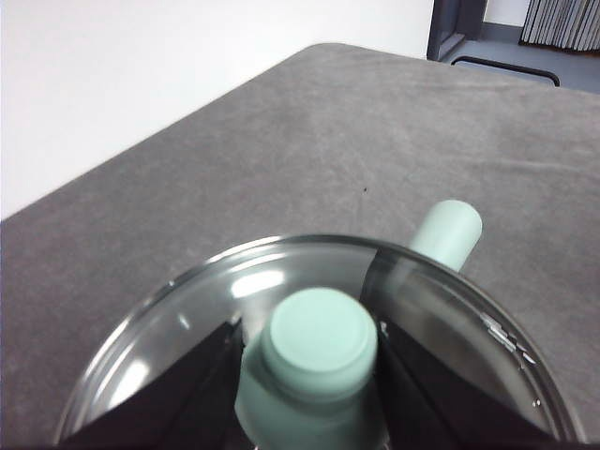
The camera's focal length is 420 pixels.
Is the lid at pixel 448,316 on the gripper's right or left side? Tell me briefly.

Relative to the end effector, the lid at pixel 448,316 falls on the right.

Along the gripper's pointing direction, would the lid at pixel 448,316 lie beyond a 60 millimeters advance? Return a boolean.

False

